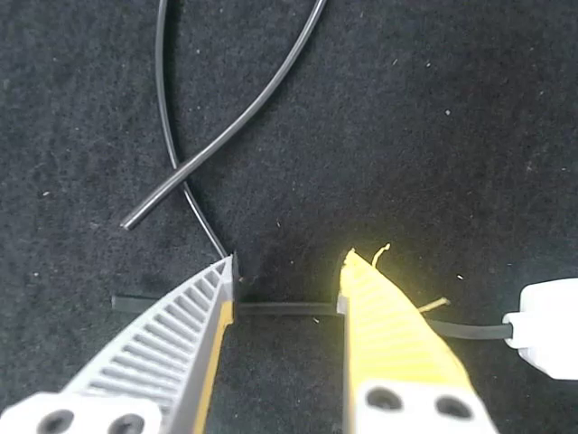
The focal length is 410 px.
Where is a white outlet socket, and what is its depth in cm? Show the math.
Location: (550, 340)
Edge pixels: (540, 283), (540, 370)
Apparent size = 370 − 283 = 87 px
Actual size ≈ 2.9 cm
Depth = focal length × actual size / apparent size = 410 × 2.9 / 87 = 13.7 cm
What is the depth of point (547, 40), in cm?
14.3
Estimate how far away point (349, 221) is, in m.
0.143
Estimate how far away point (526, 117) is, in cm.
14.4
